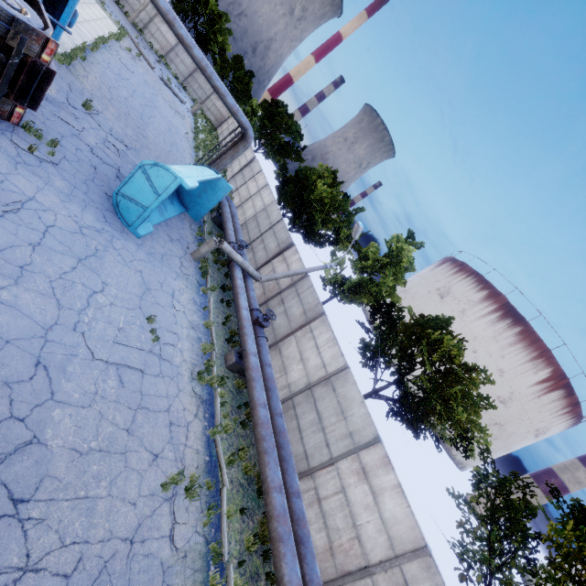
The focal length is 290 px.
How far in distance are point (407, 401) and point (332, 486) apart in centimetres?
581

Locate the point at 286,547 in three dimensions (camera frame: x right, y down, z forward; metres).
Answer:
(-0.17, 6.11, 7.04)

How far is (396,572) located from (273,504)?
3957 millimetres

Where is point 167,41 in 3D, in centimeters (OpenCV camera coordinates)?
(-1441, -2876, 3353)

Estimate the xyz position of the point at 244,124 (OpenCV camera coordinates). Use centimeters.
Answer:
(-278, -976, 1692)

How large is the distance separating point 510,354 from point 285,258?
70603mm

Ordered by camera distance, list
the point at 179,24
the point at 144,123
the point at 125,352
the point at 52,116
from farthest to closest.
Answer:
the point at 144,123 > the point at 179,24 > the point at 52,116 > the point at 125,352

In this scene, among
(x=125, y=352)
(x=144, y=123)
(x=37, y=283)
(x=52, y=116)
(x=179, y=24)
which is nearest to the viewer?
(x=37, y=283)

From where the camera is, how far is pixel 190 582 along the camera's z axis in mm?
5965

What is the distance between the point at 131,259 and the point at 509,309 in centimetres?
7995

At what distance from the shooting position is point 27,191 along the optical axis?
7.80m

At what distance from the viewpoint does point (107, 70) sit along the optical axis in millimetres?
17672

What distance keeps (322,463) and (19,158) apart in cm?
1329

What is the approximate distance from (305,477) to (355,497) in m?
1.93

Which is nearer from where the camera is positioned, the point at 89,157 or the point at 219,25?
the point at 89,157

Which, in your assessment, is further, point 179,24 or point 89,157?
point 179,24

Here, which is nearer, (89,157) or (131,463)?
(131,463)

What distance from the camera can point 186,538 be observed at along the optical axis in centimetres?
634

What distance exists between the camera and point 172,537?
20.1 feet

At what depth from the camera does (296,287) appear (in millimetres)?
15875

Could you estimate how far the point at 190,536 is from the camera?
21.2 ft

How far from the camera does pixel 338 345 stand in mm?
12555

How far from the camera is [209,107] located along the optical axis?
3881cm
